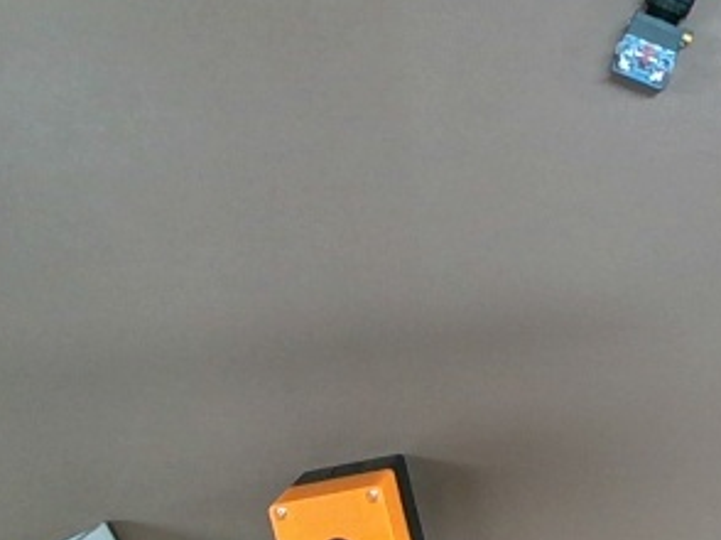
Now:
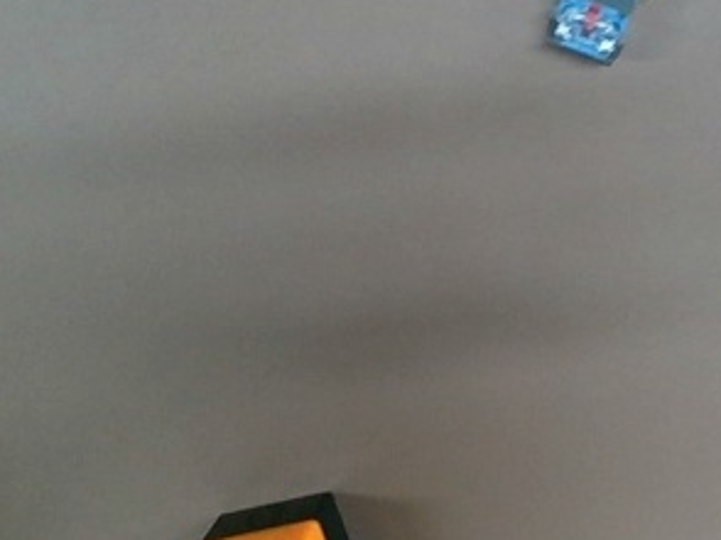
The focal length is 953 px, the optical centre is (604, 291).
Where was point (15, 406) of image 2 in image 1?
[145, 364]
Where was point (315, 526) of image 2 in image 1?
[390, 473]
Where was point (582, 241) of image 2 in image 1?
[629, 239]
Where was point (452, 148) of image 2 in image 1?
[529, 158]
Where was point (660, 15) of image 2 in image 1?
[699, 59]
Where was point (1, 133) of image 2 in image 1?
[170, 133]
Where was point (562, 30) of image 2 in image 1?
[623, 63]
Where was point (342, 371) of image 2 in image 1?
[422, 344]
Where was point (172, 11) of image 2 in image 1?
[319, 42]
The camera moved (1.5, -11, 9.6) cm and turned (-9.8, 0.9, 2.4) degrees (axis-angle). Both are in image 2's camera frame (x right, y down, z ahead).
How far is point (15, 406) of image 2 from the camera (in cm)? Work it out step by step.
Match in image 1: (145, 364)
Lens distortion: small
With the camera's turn undone = (145, 364) rotated by (9.8, -0.9, -2.4) degrees = (127, 220)
Disparity in y = 220 - 406 = -186 px
Pixels from centre = 220 - 291 = -71 px
Depth = (focal length * move down - pixels from centre * move ahead) / disparity = (953 * (-11) - (-71) * 9.6) / (-186) = (-10483 - (-681.6)) / (-186) = -9801.4 / (-186) = 52.7 cm
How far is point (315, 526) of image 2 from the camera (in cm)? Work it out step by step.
Match in image 1: (390, 473)
Lens distortion: small
With the camera's turn undone = (390, 473) rotated by (9.8, -0.9, -2.4) degrees = (383, 317)
Disparity in y = 317 - 526 = -209 px
Pixels from centre = 317 - 291 = 26 px
Depth = (focal length * move down - pixels from centre * move ahead) / disparity = (953 * (-11) - 26 * 9.6) / (-209) = (-10483 - 249.6) / (-209) = -10732.6 / (-209) = 51.4 cm
